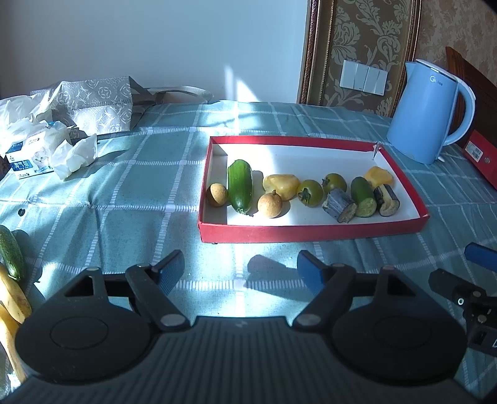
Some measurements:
### If the blue kettle is the target, which direction of camera turn would correct the aim, right or left?
(A) left
(B) right
(B)

### In a right-to-left scan of the image, is the blue kettle met before or after the midpoint?
(A) after
(B) before
(B)

